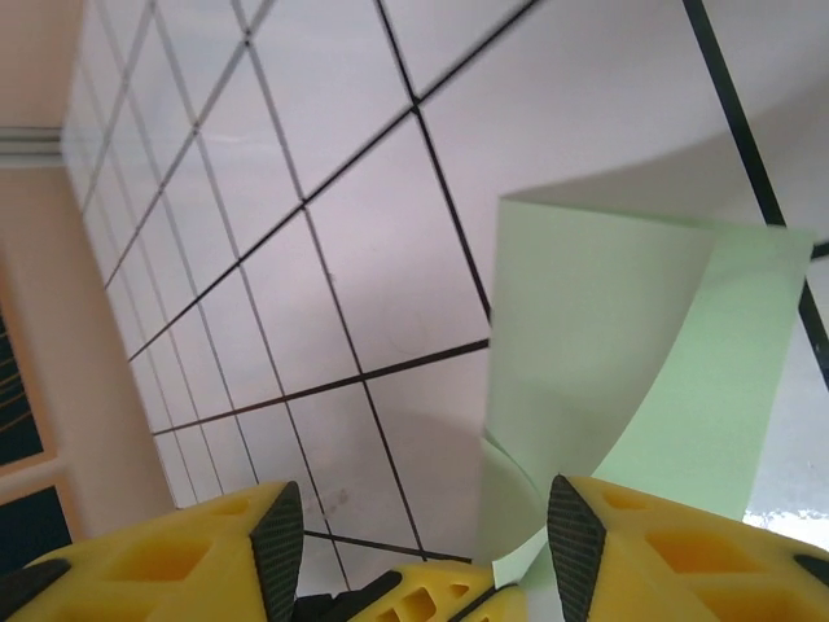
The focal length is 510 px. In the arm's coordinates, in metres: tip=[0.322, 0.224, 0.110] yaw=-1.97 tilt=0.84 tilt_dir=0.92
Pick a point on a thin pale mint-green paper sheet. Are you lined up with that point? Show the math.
Thin pale mint-green paper sheet: at (643, 327)
Spot straight below the gripper: (659, 362)
Error right in the picture: about -0.007 m
Error up in the picture: about 0.010 m
Picture right, in the arm's axes = (cos(yaw), sin(yaw)) = (cos(-1.97), sin(-1.97)) = (-0.389, -0.921)
Picture up, in the arm's axes = (-sin(yaw), cos(yaw)) = (0.921, -0.389)
Move = error right * picture right + error up * picture up = -0.007 * (-0.389, -0.921) + 0.010 * (0.921, -0.389) = (0.012, 0.003) m
Goal = tip + move = (0.322, 0.224) + (0.012, 0.003) = (0.334, 0.227) m
Distance to move = sqrt(0.012^2 + 0.003^2) = 0.012 m
Lined up (within 0.02 m)? 0.012 < 0.02, so yes
